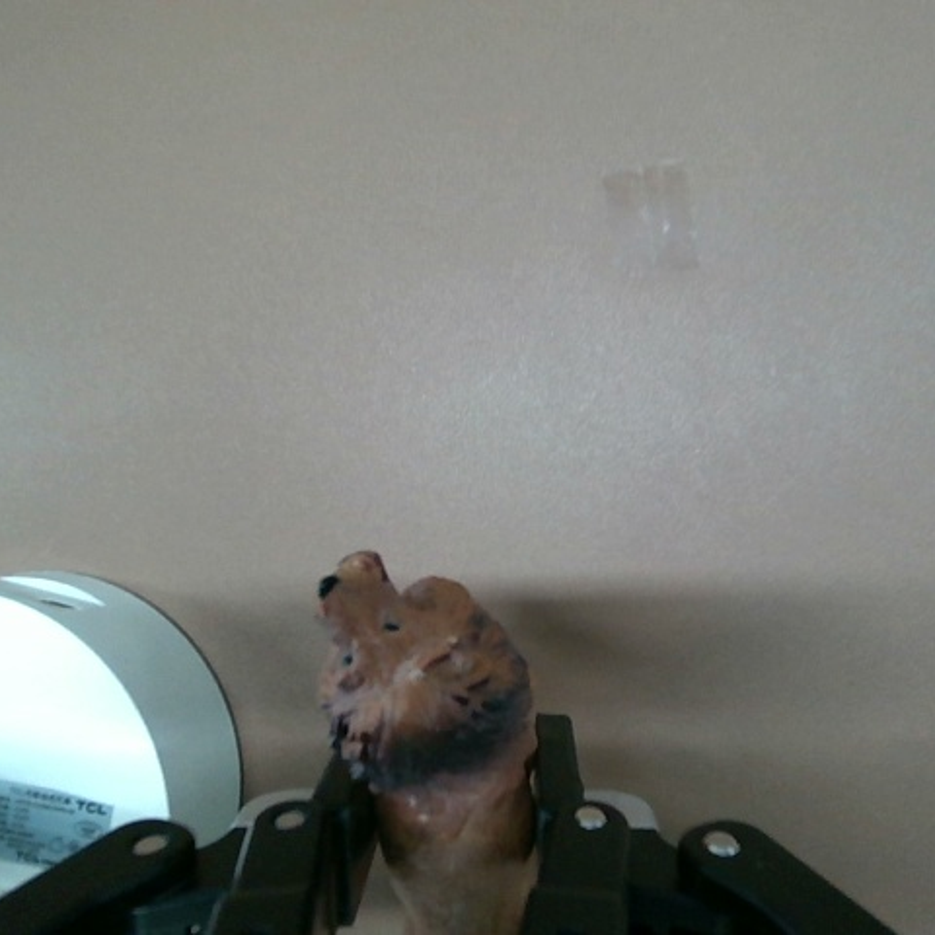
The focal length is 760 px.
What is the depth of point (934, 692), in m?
0.194
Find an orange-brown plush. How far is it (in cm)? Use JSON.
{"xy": [427, 700], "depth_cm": 12.1}
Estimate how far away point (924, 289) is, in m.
0.196
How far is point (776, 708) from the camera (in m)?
0.197
